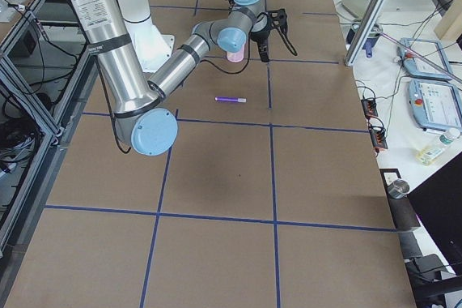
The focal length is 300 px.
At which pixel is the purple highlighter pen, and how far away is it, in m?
(223, 99), 1.314 m
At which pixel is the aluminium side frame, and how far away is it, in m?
(19, 103), 1.819 m
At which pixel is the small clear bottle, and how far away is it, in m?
(426, 154), 1.211 m
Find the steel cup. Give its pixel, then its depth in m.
(397, 189), 1.084 m
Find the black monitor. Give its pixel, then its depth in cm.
(443, 203), 86.0 cm
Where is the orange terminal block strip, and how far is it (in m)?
(378, 135), 1.289 m
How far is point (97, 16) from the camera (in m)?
0.60
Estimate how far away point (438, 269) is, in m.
1.00
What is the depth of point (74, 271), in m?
0.92
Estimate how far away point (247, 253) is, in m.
0.95
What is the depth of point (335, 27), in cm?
162.2
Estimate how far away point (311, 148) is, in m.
1.18
